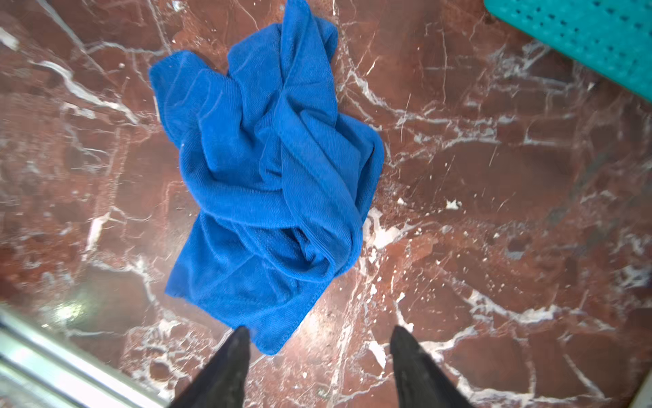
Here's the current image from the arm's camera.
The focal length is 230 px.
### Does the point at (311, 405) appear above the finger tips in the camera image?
No

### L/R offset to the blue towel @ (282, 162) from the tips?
1.1 inches to the left

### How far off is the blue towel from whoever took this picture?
About 7.6 inches

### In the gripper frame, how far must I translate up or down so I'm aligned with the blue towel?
1.2 inches up

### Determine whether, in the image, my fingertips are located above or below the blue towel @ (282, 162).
Below

